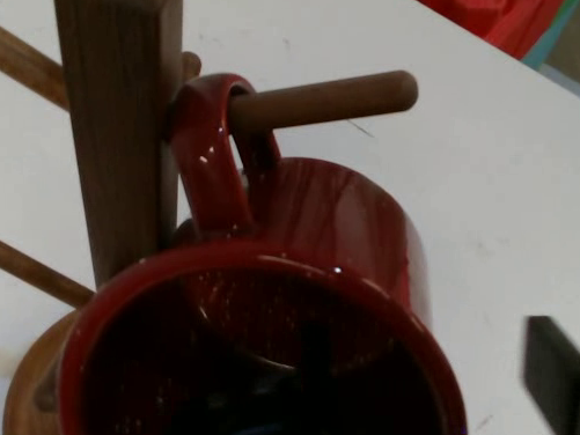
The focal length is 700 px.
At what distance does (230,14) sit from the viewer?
24.13 inches

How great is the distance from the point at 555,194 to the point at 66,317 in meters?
0.374

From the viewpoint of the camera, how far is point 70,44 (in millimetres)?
154

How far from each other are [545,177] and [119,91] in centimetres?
46.7

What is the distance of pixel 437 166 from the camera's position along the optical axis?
0.550m

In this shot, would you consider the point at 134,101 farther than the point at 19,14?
No

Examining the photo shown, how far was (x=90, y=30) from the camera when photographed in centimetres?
15.0

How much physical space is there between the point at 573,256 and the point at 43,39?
17.44 inches

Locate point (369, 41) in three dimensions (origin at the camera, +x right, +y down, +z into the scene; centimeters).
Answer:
(7.0, -15.5, 61.8)

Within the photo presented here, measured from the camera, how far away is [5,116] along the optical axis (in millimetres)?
519

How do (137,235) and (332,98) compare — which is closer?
(332,98)

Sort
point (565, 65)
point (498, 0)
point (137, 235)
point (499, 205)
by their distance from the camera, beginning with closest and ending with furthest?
point (137, 235) < point (499, 205) < point (498, 0) < point (565, 65)

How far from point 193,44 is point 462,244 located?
27.4 centimetres

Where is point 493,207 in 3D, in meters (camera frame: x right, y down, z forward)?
(0.156, -0.008, 0.535)

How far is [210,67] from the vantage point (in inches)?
22.65

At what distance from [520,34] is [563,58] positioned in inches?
28.91

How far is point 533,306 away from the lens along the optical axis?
1.611 ft

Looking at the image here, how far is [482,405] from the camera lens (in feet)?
1.459

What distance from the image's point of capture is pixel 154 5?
0.481ft

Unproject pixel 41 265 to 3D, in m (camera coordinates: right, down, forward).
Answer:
(-0.096, 0.019, 0.274)

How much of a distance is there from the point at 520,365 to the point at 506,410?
3.5cm

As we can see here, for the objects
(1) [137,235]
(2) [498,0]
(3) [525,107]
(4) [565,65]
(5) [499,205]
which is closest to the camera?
(1) [137,235]

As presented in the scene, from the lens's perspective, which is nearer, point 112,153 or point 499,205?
point 112,153
